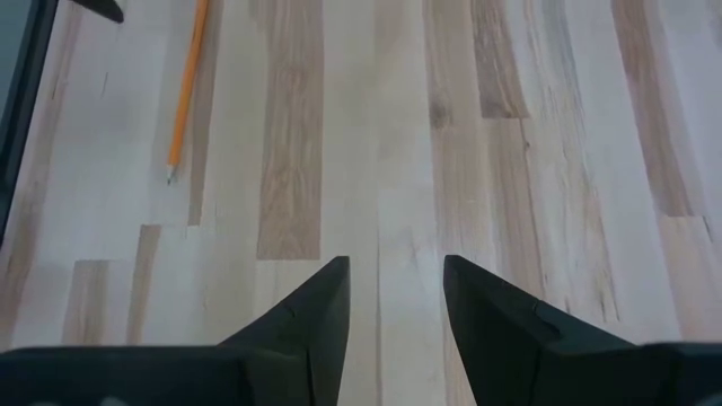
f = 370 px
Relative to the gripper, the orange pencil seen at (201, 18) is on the left.
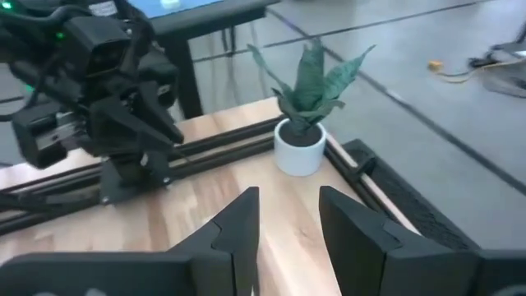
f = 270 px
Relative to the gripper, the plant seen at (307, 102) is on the right.
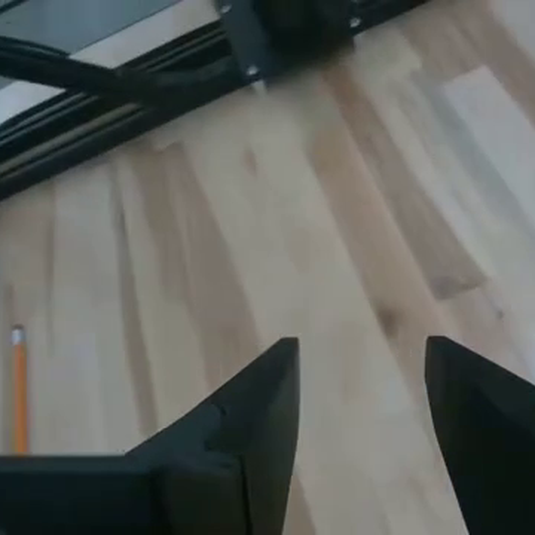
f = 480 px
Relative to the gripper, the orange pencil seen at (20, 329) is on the left.
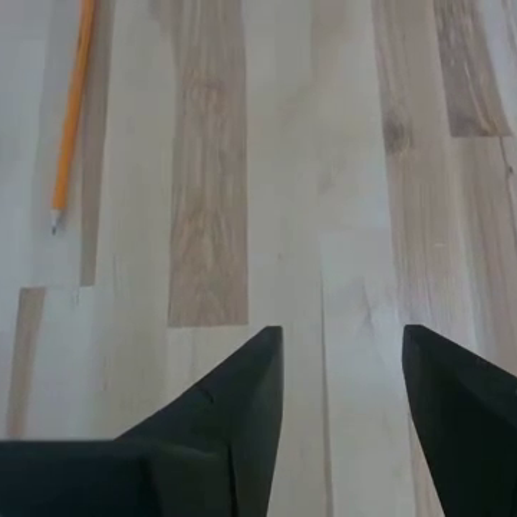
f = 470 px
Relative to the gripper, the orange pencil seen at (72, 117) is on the left.
